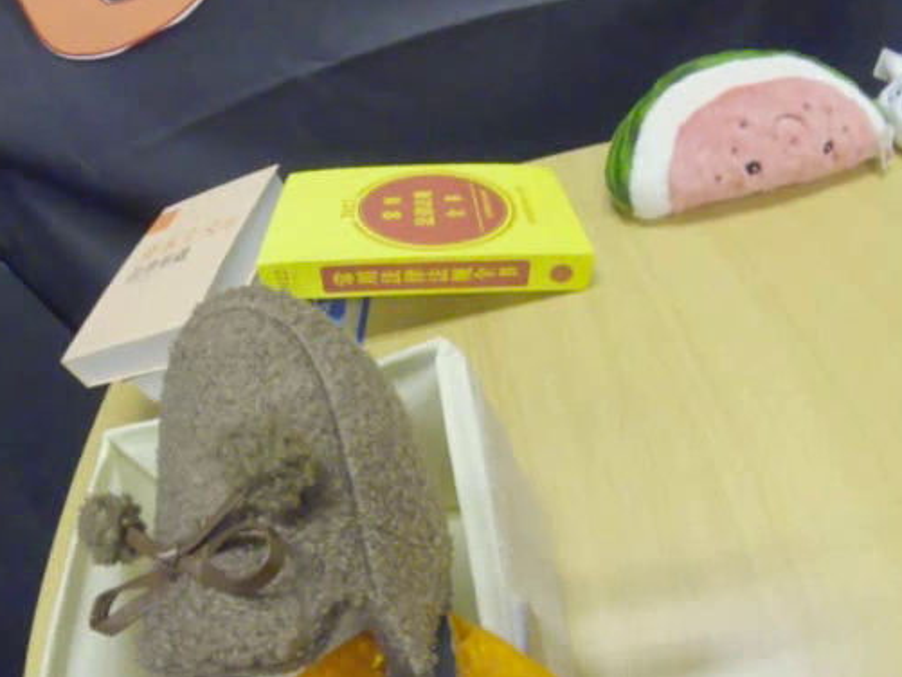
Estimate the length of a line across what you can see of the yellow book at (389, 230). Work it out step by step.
Real span ~ 26.8 cm
Edge pixels: (267, 234), (582, 225)
Span in pixels = sqrt((582 - 267)**2 + (234 - 225)**2) = 315 px
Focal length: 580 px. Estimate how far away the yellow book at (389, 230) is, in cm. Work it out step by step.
Depth = focal length * real span / span in pixels = 580 * 26.8 / 315 = 49.3 cm
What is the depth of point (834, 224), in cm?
43.3
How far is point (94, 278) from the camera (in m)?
0.856
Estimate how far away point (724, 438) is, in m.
0.339
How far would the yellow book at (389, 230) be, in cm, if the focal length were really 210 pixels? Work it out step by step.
Depth = focal length * real span / span in pixels = 210 * 26.8 / 315 = 17.9 cm
